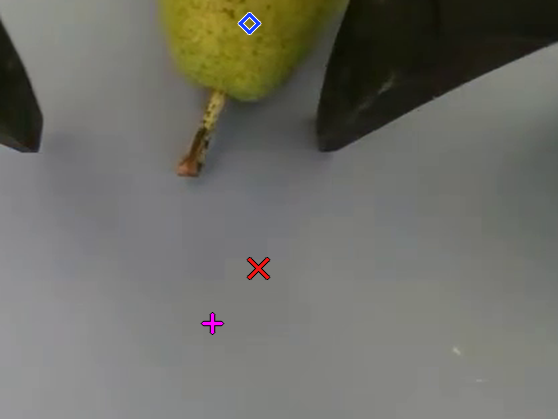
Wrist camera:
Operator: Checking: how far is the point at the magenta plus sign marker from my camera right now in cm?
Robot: 9.2 cm.
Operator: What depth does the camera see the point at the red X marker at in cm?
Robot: 9.7 cm.
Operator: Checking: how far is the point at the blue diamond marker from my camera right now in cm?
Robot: 9.6 cm.
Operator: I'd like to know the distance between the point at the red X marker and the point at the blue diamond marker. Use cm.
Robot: 5.4 cm.
